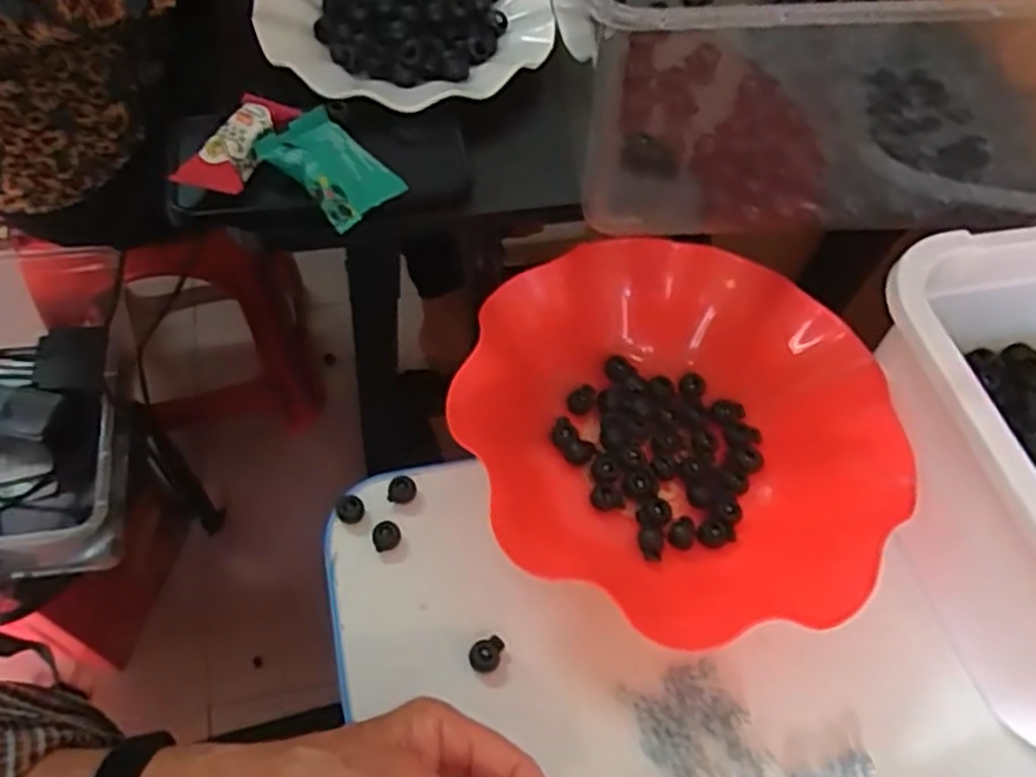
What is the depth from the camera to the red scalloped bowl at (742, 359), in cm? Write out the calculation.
Opposite edges: (452, 438), (909, 441)
Real size across the line of sight ≈ 25.4 cm
Apparent size = √((909 − 452)² + (441 − 438)²) = 457 px
Focal length ≈ 790 px
Distance = focal length × real size / apparent size = 790 × 25.4 / 457 = 43.9 cm
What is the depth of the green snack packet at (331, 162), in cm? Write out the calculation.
Opposite edges: (254, 144), (407, 190)
Real size across the line of sight ≈ 8.5 cm
Apparent size = √((407 − 254)² + (190 − 144)²) = 160 px
Distance = focal length × real size / apparent size = 790 × 8.5 / 160 = 42.0 cm
